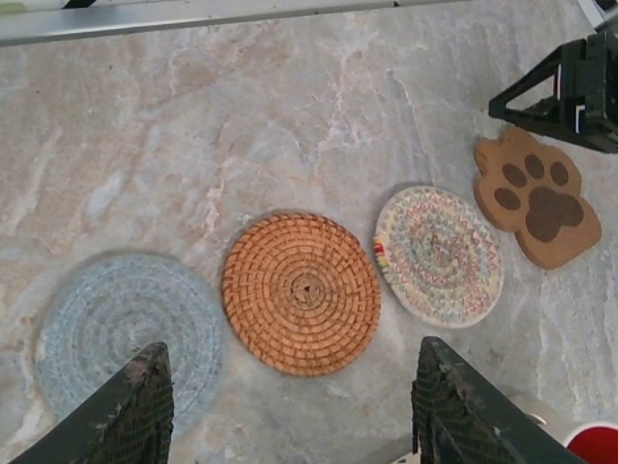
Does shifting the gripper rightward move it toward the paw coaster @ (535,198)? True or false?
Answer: true
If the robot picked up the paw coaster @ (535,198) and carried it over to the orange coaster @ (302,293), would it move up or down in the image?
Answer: down
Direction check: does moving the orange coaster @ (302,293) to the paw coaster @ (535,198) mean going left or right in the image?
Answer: right
